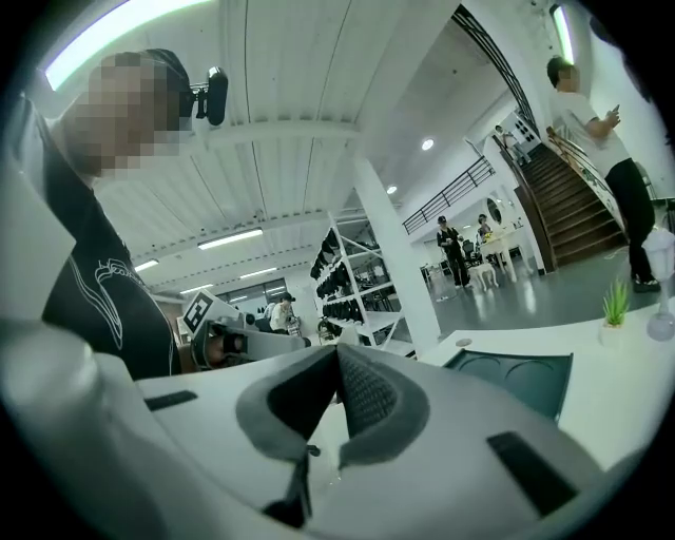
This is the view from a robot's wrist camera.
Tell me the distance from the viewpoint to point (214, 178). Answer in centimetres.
156.3 centimetres.
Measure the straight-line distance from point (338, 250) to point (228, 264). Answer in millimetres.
3855 millimetres.
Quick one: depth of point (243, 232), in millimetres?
2352 millimetres.
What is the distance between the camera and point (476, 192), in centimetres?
450.4 centimetres.
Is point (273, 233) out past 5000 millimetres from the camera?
Nope.
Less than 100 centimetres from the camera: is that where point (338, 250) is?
Nope.
